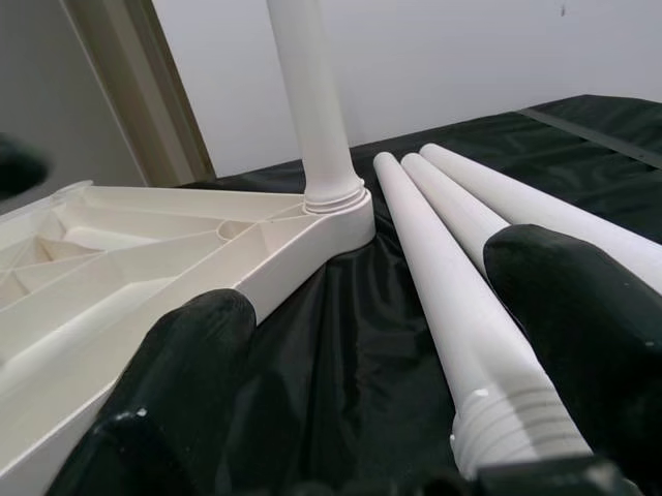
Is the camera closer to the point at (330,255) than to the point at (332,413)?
No
